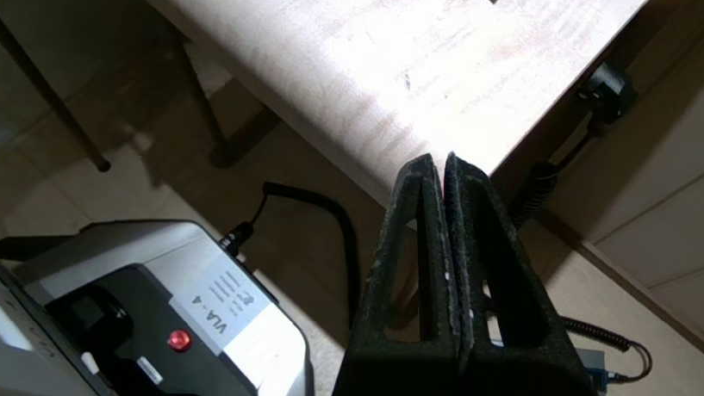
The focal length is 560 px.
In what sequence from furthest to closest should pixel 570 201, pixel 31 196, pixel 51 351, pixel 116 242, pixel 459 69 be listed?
1. pixel 31 196
2. pixel 570 201
3. pixel 116 242
4. pixel 51 351
5. pixel 459 69

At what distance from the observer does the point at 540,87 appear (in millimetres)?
314

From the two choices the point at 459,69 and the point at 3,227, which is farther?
the point at 3,227

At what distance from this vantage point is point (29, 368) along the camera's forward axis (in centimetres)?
37.0

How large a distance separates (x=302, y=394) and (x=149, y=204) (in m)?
0.568

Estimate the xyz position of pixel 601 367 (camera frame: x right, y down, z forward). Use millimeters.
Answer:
(462, 313, 995)

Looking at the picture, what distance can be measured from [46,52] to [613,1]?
128.0 cm

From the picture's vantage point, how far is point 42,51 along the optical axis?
1.280 metres

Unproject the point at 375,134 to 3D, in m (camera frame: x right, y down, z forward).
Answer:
(0.014, -0.036, 0.316)

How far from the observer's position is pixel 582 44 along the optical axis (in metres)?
0.326

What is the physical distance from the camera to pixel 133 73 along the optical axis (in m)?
1.253

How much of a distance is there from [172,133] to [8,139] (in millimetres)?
336

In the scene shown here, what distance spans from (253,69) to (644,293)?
38.15 inches

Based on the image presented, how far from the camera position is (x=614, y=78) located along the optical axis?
0.352m

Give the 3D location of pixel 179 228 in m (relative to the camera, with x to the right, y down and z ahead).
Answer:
(-0.251, 0.044, 0.837)

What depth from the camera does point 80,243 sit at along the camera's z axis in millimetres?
837

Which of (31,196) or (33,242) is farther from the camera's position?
(31,196)

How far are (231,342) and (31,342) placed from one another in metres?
0.382

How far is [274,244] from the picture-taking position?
1126 mm

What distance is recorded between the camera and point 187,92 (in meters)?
1.231

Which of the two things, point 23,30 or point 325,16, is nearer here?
point 325,16

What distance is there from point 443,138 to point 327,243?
85.5cm

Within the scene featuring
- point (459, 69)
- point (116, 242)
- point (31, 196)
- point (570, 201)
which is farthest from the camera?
point (31, 196)
